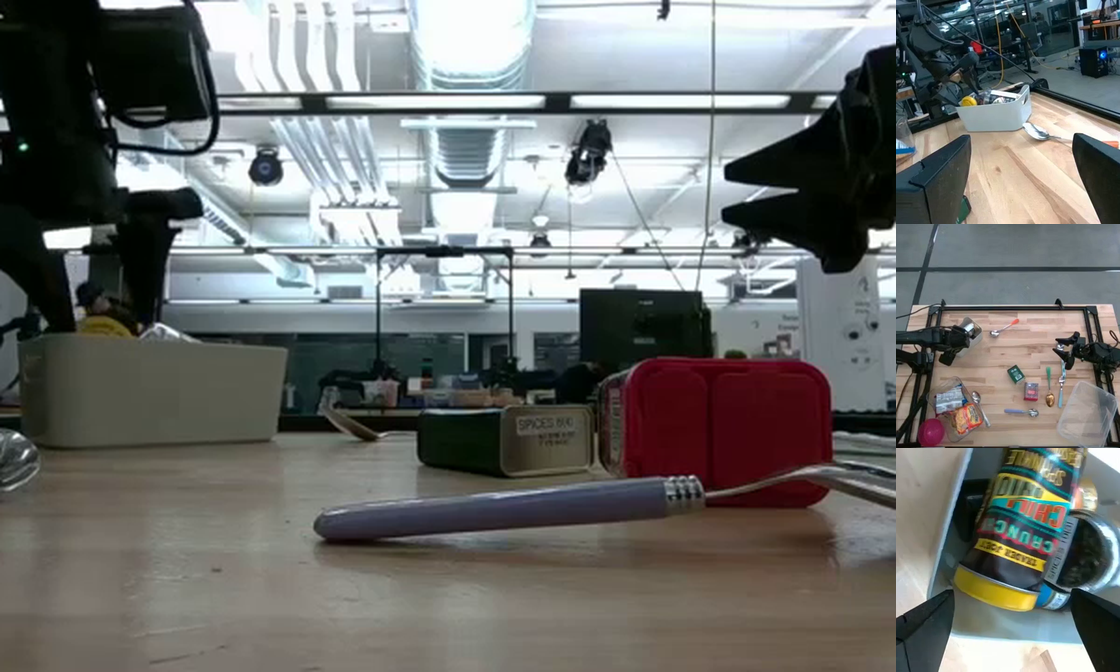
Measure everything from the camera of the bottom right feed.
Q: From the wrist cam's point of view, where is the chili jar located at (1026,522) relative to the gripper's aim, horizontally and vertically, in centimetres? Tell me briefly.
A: Go 0.7 cm to the right and 3.9 cm up.
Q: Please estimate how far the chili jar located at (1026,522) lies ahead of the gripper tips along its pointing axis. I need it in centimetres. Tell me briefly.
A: It's 1.0 cm.
